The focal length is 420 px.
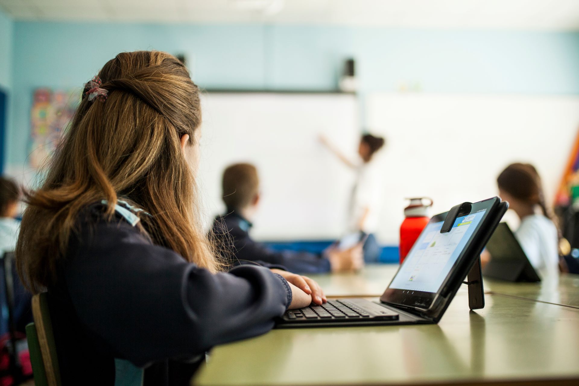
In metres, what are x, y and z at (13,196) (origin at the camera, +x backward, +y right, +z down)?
(-2.25, -1.47, 0.02)

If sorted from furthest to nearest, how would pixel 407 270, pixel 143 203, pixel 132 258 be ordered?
pixel 407 270 → pixel 143 203 → pixel 132 258

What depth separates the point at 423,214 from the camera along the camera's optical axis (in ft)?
3.46

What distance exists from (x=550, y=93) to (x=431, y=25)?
1.19 m

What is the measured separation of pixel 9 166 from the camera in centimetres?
334

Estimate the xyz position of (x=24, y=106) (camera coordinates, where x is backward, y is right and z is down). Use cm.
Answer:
(-337, -210, -68)

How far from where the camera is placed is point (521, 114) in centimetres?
359

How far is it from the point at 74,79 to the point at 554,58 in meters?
4.07

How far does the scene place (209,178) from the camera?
3.39 m

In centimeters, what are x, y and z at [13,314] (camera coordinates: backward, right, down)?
(-166, -108, 48)

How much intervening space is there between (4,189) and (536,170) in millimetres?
2674

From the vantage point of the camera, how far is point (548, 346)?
1.65 ft

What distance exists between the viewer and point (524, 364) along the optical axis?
43cm

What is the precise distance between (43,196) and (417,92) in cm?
339

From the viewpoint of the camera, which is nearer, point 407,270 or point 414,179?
point 407,270

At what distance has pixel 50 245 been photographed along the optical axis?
0.57m

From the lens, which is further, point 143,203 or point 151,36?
point 151,36

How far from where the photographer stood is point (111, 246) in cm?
53

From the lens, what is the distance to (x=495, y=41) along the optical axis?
145 inches

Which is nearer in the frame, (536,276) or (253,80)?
(536,276)

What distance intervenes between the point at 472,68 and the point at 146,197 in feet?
11.8

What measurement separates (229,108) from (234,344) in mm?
3053

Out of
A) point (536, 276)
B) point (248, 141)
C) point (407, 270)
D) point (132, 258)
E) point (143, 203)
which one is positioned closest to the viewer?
point (132, 258)
